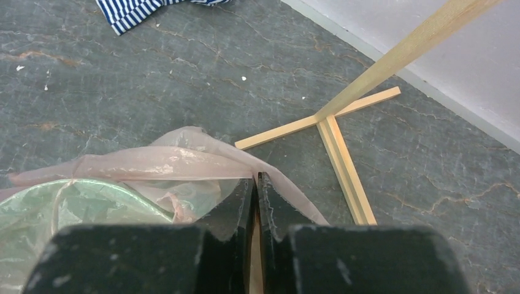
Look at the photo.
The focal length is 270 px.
1. How far past the fingertips, in the pointing direction, is the striped cloth at (125,12)? Round it.
33 centimeters.
2. how much do we shift the wrist sideways to center the fingers on the striped cloth at (125,12)
Round it.
20 centimeters left.
